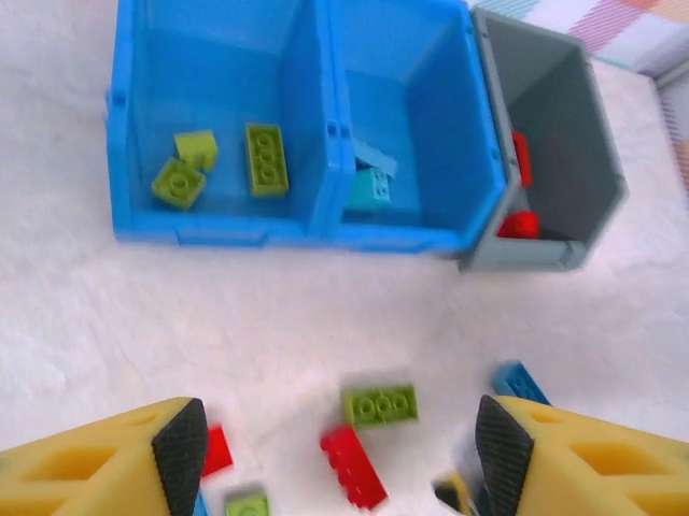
Of the spot at pixel (535, 458) and the spot at pixel (337, 195), the more remote from the camera is the spot at pixel (337, 195).
The camera sees the spot at pixel (61, 248) at a depth of 323 mm.
Comparing the spot at pixel (65, 190) with the spot at pixel (367, 119), the nearer to the camera is the spot at pixel (65, 190).
The spot at pixel (220, 401) is farther from the camera than the spot at pixel (174, 497) by 258 mm.
